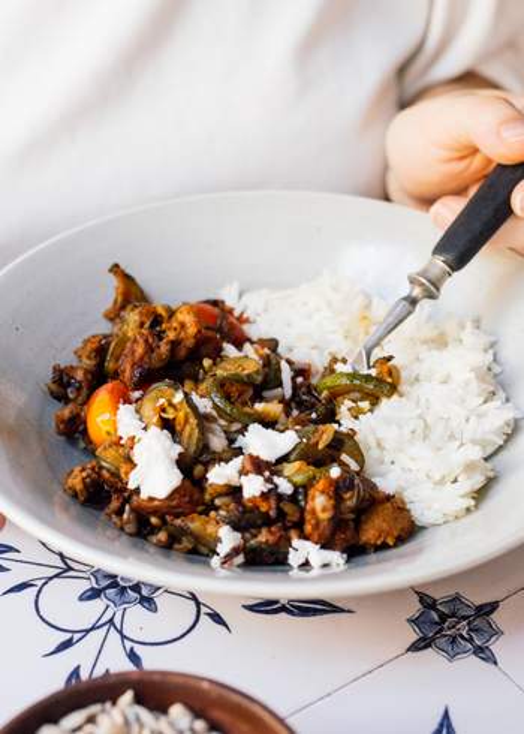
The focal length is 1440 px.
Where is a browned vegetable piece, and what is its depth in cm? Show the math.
Location: (355, 385)
Opposite edges: (318, 382), (394, 388)
Span in pixels = sqrt((394 - 318)^2 + (388 - 382)^2) = 76 px
Physical span ≈ 3.4 cm
Depth = focal length * physical span / span in pixels = 1440 * 3.4 / 76 = 64.4 cm
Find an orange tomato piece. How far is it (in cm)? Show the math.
Location: (105, 411)
Opposite edges: (95, 445), (116, 381)
Span in pixels = sqrt((116 - 95)^2 + (445 - 381)^2) = 67 px
Physical span ≈ 2.9 cm
Depth = focal length * physical span / span in pixels = 1440 * 2.9 / 67 = 62.3 cm
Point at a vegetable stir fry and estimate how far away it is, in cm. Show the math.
Location: (222, 438)
Opposite edges: (54, 366), (410, 531)
Span in pixels = sqrt((410 - 54)^2 + (531 - 366)^2) = 392 px
Physical span ≈ 16.2 cm
Depth = focal length * physical span / span in pixels = 1440 * 16.2 / 392 = 59.5 cm
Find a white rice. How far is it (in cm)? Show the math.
Location: (425, 403)
Opposite edges: (228, 286), (491, 475)
Span in pixels = sqrt((491 - 228)^2 + (475 - 286)^2) = 324 px
Physical span ≈ 14.6 cm
Depth = focal length * physical span / span in pixels = 1440 * 14.6 / 324 = 64.9 cm
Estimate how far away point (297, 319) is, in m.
0.719
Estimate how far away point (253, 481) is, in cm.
56.8
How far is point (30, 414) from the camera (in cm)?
64.3
